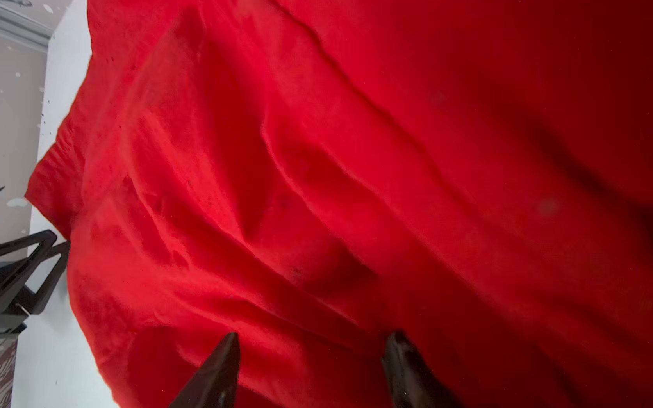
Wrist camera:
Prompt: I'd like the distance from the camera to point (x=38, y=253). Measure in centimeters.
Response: 26.9

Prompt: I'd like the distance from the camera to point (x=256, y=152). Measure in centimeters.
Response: 11.9

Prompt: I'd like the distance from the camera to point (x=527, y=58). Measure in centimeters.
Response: 7.9

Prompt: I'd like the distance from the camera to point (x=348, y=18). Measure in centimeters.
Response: 9.6

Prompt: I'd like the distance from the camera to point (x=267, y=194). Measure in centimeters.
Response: 11.7

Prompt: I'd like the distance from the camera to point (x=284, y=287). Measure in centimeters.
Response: 11.8

